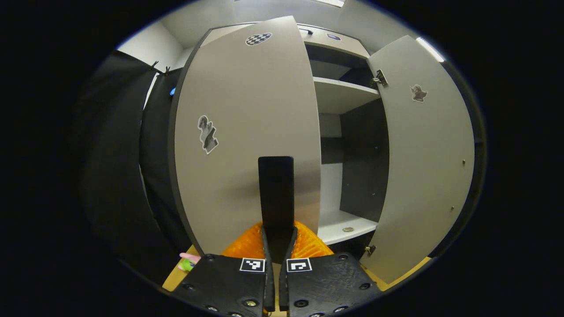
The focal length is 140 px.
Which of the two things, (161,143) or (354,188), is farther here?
(161,143)

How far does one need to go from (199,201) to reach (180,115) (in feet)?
0.57

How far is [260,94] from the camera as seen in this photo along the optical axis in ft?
0.69

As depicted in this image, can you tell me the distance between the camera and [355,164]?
1.545ft

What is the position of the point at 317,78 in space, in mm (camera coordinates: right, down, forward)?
(77, -199, 246)

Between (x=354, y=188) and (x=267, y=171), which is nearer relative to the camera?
(x=267, y=171)

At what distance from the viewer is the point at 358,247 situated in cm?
35.8

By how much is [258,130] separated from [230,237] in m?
0.23

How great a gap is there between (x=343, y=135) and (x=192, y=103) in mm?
543

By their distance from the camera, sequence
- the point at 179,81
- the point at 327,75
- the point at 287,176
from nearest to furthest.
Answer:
the point at 287,176
the point at 179,81
the point at 327,75

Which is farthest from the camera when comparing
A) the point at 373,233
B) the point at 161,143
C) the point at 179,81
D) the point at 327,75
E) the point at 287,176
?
the point at 161,143

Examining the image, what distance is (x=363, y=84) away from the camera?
317 mm

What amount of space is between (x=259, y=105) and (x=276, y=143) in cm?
7.7

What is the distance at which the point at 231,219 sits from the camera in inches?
8.41

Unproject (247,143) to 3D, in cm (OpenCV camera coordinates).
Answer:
(-5.2, -3.0, 21.2)

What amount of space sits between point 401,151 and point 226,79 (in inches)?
15.85

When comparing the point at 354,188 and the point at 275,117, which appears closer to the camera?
the point at 275,117

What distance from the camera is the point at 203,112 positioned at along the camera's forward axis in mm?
198

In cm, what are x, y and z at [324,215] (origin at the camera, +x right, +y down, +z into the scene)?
(19.1, 27.2, 55.6)

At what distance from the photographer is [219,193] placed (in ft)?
0.69

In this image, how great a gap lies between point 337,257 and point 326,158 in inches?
20.71

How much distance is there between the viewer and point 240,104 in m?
0.21

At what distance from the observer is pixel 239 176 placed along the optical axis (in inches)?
8.36
